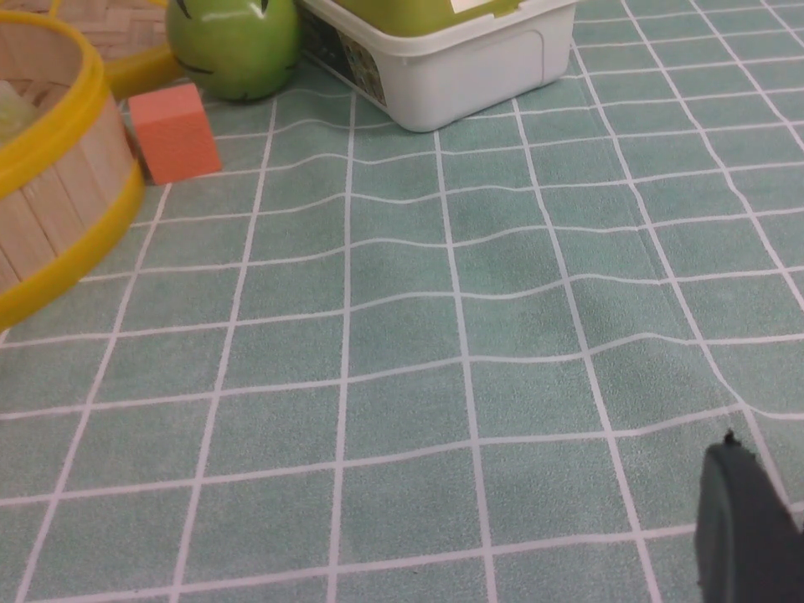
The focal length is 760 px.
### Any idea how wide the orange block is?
3.5 cm

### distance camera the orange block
38.3 cm

